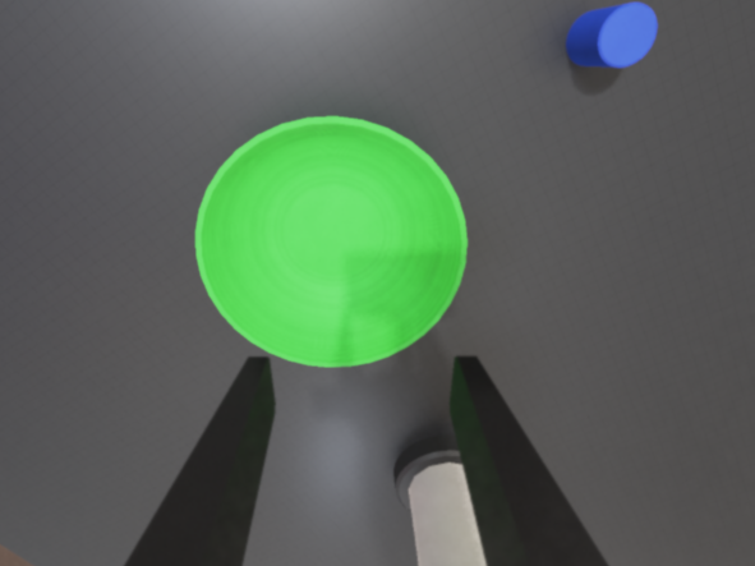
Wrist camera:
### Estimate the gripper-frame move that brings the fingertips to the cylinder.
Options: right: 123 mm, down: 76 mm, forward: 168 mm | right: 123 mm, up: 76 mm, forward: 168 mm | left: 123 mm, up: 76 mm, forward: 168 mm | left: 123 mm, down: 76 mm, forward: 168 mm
right: 123 mm, up: 76 mm, forward: 168 mm

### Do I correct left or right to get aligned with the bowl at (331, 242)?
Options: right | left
left

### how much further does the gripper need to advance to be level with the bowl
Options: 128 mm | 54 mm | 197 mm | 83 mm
197 mm

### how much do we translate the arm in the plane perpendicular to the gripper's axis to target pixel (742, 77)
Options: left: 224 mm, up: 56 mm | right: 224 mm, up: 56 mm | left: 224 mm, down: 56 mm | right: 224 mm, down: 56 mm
right: 224 mm, up: 56 mm

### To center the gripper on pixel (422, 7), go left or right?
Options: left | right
right

